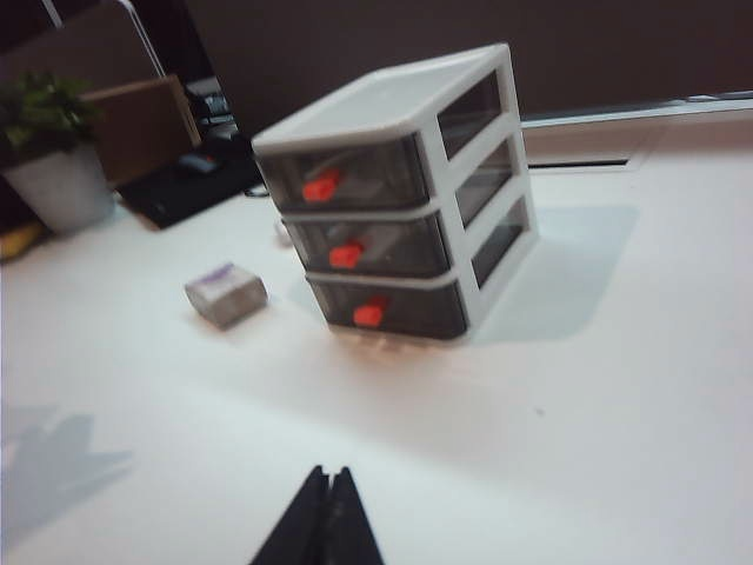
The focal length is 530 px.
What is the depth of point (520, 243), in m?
0.443
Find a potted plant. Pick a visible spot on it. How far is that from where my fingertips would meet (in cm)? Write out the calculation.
Where the fingertips would meet: pixel (333, 489), depth ~ 9.6 cm
Potted plant: pixel (54, 165), depth ~ 89.1 cm
Ahead = object depth - fingertip depth = 89.1 - 9.6 = 79.5 cm
Right of the fingertips ~ -53.6 cm
Down from the fingertips ~ -22.8 cm
Total distance = sqrt(ahead**2 + right**2 + down**2) = sqrt(79.5**2 + (-53.6)**2 + (-22.8)**2) = 98.6 cm
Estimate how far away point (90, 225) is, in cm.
96.9
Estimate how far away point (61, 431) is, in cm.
42.7
